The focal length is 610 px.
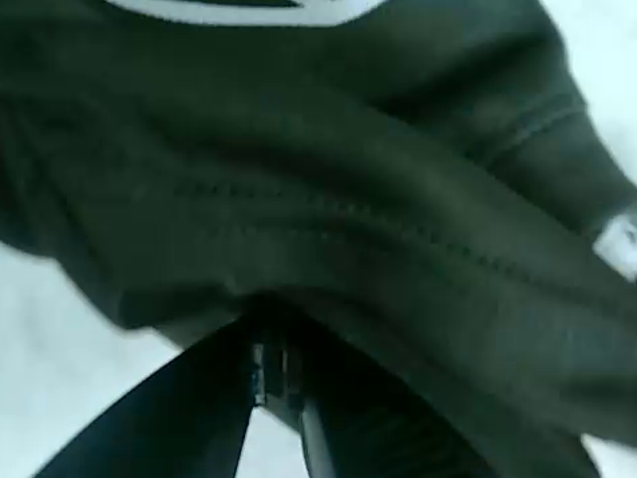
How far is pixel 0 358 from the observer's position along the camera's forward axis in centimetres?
13.9

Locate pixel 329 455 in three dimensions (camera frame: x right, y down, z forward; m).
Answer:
(0.002, 0.033, 0.092)

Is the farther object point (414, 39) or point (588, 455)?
point (588, 455)

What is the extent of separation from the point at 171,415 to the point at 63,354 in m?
0.055

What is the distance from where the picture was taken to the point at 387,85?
0.415ft

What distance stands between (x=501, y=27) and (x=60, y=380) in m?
0.125

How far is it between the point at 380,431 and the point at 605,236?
70 mm

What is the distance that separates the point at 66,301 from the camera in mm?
136

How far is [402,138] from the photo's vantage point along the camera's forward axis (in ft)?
0.412

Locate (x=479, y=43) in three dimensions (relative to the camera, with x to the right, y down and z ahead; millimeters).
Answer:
(32, -39, 124)

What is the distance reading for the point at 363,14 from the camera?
122 millimetres

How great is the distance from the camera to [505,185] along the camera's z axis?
13.2 centimetres

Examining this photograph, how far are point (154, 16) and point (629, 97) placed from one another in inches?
4.09

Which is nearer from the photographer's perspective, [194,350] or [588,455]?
[194,350]

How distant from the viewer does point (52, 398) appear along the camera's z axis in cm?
14.4

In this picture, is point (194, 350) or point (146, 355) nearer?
point (194, 350)

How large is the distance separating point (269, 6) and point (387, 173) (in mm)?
41

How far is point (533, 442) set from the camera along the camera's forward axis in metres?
0.149

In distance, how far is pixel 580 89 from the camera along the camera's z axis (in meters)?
0.133

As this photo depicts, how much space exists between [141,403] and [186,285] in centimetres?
3.6

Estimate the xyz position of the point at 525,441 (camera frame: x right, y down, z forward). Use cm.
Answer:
(4.9, 4.8, 14.8)
